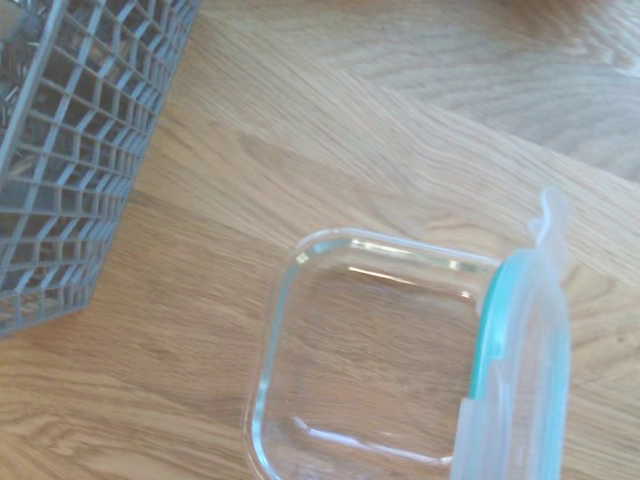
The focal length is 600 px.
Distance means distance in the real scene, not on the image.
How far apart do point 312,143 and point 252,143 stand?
0.033 m

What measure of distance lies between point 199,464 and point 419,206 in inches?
7.26

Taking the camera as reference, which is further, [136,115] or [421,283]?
[421,283]

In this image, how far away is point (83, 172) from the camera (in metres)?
0.271

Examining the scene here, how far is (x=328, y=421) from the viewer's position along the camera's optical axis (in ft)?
1.068

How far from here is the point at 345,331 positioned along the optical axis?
0.326 meters

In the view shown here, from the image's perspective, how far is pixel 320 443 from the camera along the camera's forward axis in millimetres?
326

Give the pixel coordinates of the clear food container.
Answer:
(370, 351)

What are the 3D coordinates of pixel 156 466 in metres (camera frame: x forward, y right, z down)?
(0.329, -0.094, 0.122)

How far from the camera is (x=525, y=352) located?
1.050 ft

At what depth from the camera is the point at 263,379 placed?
328 mm

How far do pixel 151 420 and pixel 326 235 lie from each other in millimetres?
139

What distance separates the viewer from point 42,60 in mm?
206

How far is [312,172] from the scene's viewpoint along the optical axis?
32.7cm

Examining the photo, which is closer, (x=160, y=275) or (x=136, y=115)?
(x=136, y=115)

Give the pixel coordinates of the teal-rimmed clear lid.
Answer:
(519, 379)

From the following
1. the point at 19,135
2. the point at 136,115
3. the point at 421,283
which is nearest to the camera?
the point at 19,135

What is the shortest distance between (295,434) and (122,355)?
104 mm

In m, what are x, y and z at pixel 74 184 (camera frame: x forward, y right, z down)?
(0.266, -0.112, -0.026)
